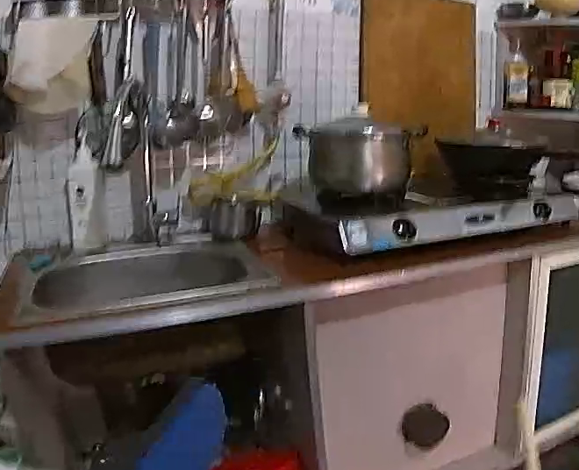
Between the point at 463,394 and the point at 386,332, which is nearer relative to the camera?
the point at 386,332

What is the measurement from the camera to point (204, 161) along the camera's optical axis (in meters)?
1.416

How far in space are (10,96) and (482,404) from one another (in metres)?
1.410

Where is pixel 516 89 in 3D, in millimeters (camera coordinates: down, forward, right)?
(-513, 1707, 763)

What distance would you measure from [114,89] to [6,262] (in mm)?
531

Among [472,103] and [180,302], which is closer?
[180,302]

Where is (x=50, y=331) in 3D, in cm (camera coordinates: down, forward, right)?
(15.4, 82.9, -40.5)

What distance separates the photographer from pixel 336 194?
1.294m

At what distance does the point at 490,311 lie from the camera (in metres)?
1.246

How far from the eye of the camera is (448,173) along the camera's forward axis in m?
1.538

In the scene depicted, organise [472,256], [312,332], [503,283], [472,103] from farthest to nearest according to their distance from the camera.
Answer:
[472,103] → [503,283] → [472,256] → [312,332]

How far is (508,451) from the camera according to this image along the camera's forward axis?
1337 millimetres

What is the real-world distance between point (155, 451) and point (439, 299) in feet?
3.751

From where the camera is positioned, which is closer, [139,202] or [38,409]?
[38,409]

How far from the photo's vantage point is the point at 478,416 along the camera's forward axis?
4.317 feet

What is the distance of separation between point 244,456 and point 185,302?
559 millimetres

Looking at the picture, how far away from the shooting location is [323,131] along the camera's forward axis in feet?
3.986

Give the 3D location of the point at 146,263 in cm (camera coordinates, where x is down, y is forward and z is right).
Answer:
(6.2, 118.2, -32.3)

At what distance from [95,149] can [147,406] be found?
65.0 cm

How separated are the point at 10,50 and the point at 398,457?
135.4 cm

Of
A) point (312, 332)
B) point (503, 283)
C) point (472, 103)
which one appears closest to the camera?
point (312, 332)

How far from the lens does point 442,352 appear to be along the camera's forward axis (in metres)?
1.212

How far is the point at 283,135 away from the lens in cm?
151.0
